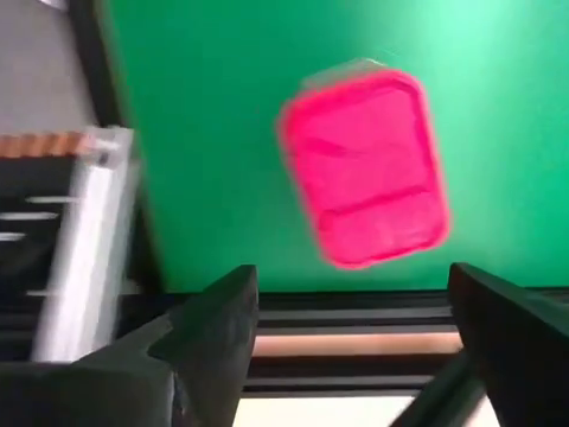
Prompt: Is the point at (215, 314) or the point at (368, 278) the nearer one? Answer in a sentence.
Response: Of the point at (215, 314) and the point at (368, 278), the lower depth value goes to the point at (215, 314).

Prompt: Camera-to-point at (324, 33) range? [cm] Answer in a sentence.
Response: Looking through the camera, the point at (324, 33) is about 18.5 centimeters away.

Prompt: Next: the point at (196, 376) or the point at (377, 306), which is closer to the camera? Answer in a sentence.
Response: Comparing the point at (196, 376) and the point at (377, 306), the smaller distance from the camera belongs to the point at (196, 376).

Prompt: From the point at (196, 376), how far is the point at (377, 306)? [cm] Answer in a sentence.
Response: The distance from the point at (196, 376) to the point at (377, 306) is 18.7 centimeters.

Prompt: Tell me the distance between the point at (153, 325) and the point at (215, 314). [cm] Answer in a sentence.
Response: distance from the point at (153, 325) to the point at (215, 314) is roughly 1.1 centimeters

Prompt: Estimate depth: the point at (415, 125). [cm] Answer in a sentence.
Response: In camera coordinates, the point at (415, 125) has a depth of 11.4 centimeters.

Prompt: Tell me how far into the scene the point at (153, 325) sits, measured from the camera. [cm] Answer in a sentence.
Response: Seen from the camera, the point at (153, 325) lies at a depth of 7.3 centimeters.

